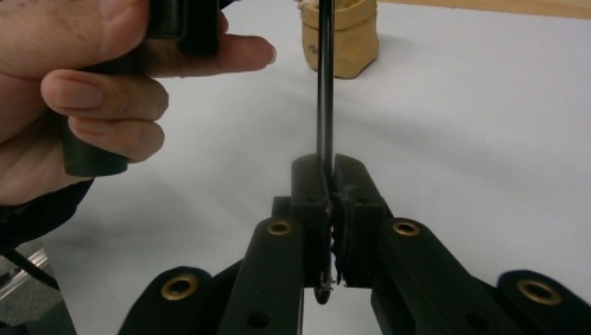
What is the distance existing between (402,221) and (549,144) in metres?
0.220

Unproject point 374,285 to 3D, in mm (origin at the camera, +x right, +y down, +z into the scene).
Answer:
(20, 31, 78)

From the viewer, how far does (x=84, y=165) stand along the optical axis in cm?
14.5

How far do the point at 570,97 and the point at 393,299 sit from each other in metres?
0.279

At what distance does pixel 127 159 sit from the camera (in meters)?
0.158

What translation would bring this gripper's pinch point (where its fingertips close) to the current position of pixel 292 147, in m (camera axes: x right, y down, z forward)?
(-0.012, -0.025, 0.176)

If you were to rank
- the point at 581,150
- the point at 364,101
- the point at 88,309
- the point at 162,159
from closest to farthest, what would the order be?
the point at 581,150, the point at 88,309, the point at 364,101, the point at 162,159

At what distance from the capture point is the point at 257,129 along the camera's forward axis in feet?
1.046

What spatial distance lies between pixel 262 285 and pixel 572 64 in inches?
13.54

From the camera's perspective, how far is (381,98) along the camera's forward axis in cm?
30.0

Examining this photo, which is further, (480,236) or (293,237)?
(480,236)

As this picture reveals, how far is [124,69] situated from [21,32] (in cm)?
3.9

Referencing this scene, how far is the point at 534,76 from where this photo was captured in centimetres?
26.8

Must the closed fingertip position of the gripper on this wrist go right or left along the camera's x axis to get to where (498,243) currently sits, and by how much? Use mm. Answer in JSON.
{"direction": "right", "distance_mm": 118}

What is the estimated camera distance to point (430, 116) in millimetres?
269

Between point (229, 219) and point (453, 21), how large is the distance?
33.9 cm

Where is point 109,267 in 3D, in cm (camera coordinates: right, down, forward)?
(-15.6, 8.4, 25.3)

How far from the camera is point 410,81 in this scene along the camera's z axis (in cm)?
30.5

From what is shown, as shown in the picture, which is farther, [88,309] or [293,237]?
[88,309]

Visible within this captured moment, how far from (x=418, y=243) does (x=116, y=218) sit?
0.300m

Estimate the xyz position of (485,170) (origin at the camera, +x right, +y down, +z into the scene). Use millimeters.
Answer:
(140, 3, 221)

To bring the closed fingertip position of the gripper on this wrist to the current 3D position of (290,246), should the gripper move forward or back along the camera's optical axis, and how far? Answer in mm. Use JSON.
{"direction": "back", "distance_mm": 47}

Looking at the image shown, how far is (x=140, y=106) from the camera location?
143 mm

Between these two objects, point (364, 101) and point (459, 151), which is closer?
point (459, 151)

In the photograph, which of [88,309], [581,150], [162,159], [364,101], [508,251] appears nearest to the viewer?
[508,251]

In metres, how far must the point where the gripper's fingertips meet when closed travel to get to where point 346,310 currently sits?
0.112

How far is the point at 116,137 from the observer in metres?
0.139
